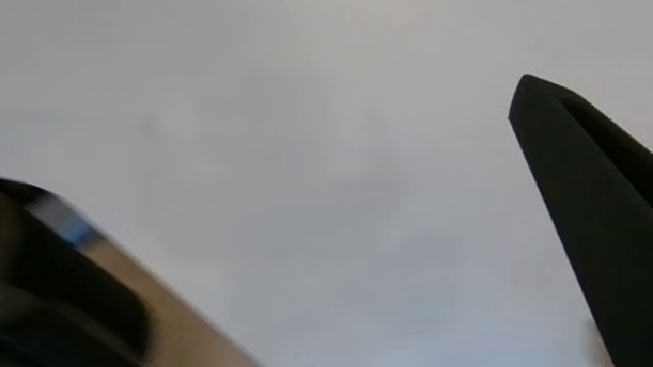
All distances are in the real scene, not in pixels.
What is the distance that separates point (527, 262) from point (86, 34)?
0.32 m

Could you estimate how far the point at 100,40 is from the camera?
283 mm

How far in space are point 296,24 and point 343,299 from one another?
0.20 meters

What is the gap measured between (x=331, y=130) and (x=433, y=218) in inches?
3.86

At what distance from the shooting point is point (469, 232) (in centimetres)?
43.4

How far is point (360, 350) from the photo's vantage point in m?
0.49

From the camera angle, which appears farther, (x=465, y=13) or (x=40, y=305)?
(x=40, y=305)

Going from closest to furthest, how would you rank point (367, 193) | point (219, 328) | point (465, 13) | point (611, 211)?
point (611, 211), point (465, 13), point (367, 193), point (219, 328)

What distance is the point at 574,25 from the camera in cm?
35.3

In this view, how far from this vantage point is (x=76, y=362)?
0.41 m

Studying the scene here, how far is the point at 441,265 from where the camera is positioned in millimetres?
448

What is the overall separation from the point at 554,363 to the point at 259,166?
1.063ft

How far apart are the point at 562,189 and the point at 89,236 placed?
291 mm

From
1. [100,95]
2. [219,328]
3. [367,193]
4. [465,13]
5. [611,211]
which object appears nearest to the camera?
[611,211]

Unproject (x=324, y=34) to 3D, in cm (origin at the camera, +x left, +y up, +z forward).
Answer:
(0.2, 6.8, 31.5)

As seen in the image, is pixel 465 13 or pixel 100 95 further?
pixel 465 13

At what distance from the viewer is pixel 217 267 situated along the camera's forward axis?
39.5cm

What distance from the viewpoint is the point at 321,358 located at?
482 mm

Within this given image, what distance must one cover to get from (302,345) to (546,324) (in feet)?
0.59

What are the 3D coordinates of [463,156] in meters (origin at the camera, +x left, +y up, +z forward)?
(-0.072, 0.016, 0.391)

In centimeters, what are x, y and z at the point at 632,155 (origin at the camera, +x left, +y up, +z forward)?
(-4.2, 0.4, 10.4)

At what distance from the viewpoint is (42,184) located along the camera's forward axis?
322 mm
